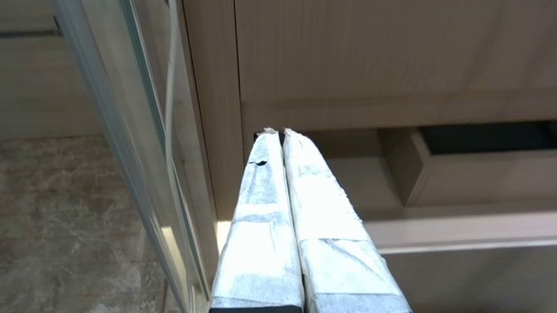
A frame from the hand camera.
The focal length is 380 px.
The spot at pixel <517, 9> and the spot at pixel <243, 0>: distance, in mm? approx 339 millimeters
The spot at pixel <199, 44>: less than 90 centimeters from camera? yes
